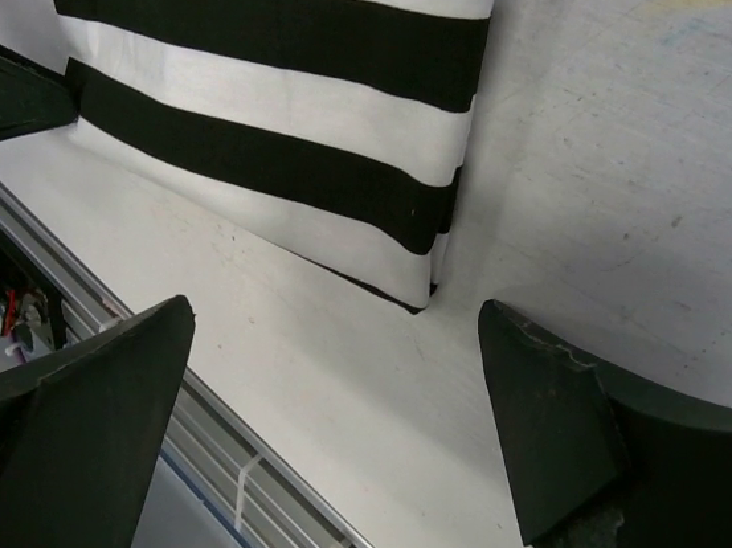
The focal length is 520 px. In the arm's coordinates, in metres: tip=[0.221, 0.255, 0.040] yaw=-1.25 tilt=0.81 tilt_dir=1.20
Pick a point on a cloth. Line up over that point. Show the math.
Cloth: at (281, 74)
Going straight down, the gripper lands at: (382, 285)
Error right in the image ≈ -0.035 m
Error up in the image ≈ 0.063 m
Image right, in the arm's axes = (cos(yaw), sin(yaw)) = (cos(-1.25), sin(-1.25)) = (0.315, -0.949)
Image up, in the arm's axes = (-sin(yaw), cos(yaw)) = (0.949, 0.315)
Move = error right × image right + error up × image up = -0.035 × (0.315, -0.949) + 0.063 × (0.949, 0.315) = (0.049, 0.053) m
Target = tip + move = (0.221, 0.255) + (0.049, 0.053) = (0.270, 0.308) m
Distance to move = √(0.049² + 0.053²) = 0.072 m
Lined up before the move (within 0.02 m)? 0.072 ≥ 0.02, so no
